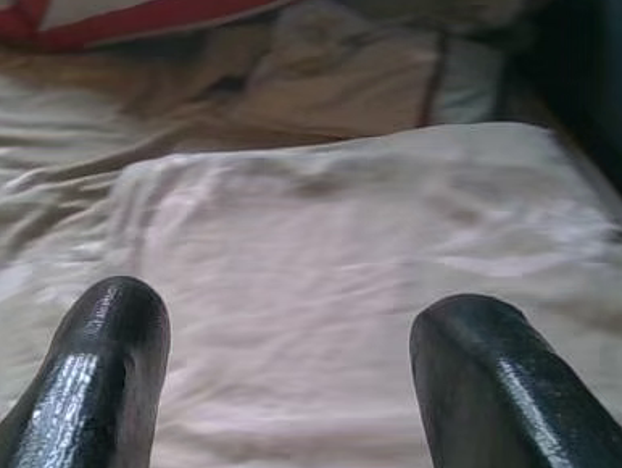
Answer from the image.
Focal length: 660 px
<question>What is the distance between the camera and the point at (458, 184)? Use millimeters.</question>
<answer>517</answer>
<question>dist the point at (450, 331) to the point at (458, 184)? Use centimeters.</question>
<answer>43.5</answer>
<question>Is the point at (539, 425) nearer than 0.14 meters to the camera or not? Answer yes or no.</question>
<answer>Yes.</answer>
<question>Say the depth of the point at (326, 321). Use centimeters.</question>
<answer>40.9</answer>
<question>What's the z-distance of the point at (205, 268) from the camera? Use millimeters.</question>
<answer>452</answer>
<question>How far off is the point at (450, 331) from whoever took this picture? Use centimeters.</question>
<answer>9.5</answer>
